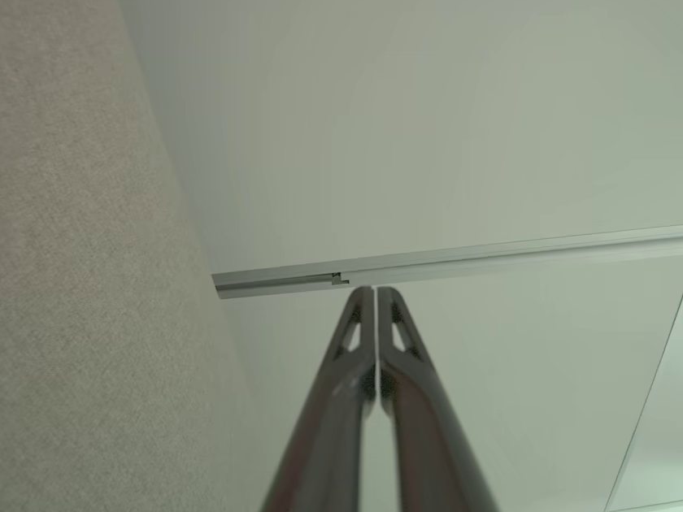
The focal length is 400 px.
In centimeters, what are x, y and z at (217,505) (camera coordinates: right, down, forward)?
(-11.8, 23.8, 37.8)

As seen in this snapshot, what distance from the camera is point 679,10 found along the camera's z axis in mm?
557

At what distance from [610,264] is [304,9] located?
2.461ft

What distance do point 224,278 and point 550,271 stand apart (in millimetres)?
664

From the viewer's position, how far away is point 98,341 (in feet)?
0.798

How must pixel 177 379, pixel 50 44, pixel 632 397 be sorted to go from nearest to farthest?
pixel 50 44
pixel 177 379
pixel 632 397

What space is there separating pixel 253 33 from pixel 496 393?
0.921 meters

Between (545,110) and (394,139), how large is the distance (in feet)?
0.844

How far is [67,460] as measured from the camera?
0.679 ft

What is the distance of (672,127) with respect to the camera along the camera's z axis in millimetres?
645

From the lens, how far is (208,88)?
2.048 ft

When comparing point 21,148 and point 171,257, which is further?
point 171,257

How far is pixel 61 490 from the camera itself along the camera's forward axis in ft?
0.657

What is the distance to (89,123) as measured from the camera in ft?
0.876

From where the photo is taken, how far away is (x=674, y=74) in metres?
0.602

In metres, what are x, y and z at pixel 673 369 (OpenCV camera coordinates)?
(0.862, 0.295, 0.919)

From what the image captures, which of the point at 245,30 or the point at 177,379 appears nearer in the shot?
the point at 177,379

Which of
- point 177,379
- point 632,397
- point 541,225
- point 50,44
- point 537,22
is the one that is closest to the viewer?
point 50,44

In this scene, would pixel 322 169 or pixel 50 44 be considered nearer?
pixel 50 44

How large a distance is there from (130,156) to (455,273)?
0.632 m

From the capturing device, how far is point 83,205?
0.248 m

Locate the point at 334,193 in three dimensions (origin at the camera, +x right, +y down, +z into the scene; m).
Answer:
(-0.010, -0.109, 0.708)

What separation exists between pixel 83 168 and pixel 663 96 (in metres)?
0.824
